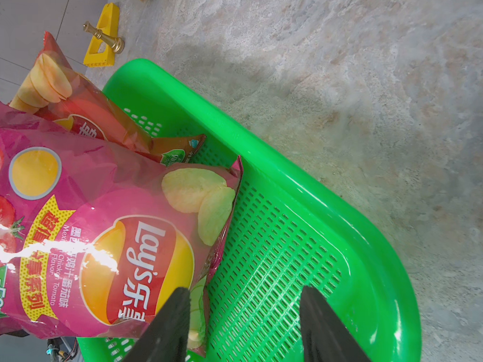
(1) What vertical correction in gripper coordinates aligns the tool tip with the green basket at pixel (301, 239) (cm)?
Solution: Down: 9.0 cm
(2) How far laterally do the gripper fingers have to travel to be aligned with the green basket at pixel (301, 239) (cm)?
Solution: Right: 5.7 cm
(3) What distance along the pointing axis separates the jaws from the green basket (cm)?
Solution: Approx. 12.6 cm
